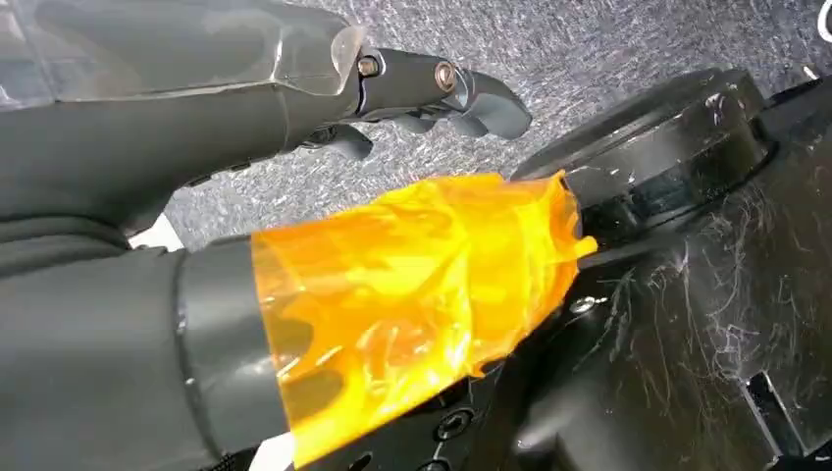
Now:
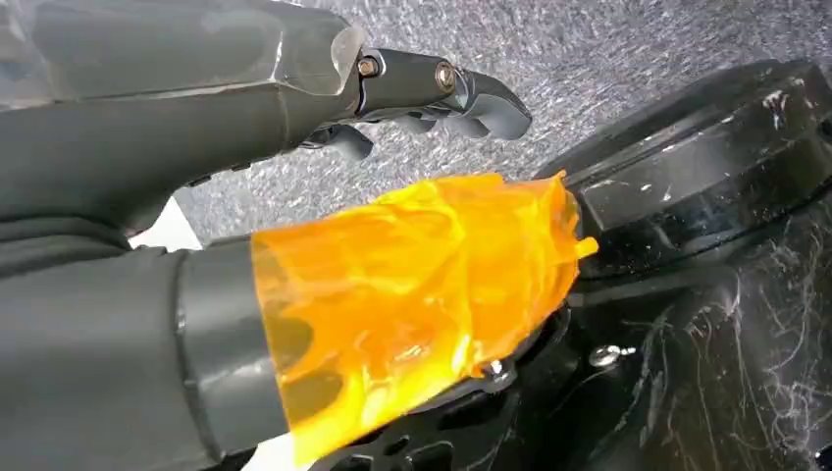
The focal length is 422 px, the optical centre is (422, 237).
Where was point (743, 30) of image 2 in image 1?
[704, 38]
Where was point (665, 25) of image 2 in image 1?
[635, 31]
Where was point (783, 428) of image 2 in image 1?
[721, 361]
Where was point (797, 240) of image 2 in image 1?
[731, 212]
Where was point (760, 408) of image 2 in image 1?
[704, 346]
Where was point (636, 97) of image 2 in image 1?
[608, 99]
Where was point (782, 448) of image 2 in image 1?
[720, 377]
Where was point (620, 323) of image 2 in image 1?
[596, 282]
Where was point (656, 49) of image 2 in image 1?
[627, 54]
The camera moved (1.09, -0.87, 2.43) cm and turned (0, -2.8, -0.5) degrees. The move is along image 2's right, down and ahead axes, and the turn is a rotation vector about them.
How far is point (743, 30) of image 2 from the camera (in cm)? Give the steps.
Match in image 1: (704, 38)
Lens distortion: small
Without the rotation = (704, 38) rotated by (0, 2.8, 0.5) degrees = (737, 34)
Shift in x = 737 - 743 = -6 px, too small to triangulate
Estimated depth ≈ 52.0 cm
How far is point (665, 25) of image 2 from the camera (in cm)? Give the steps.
Match in image 1: (635, 31)
Lens distortion: small
Without the rotation = (635, 31) rotated by (0, 2.8, 0.5) degrees = (663, 28)
Shift in y = 28 - 25 = 3 px, too small to triangulate
Estimated depth ≈ 55.7 cm
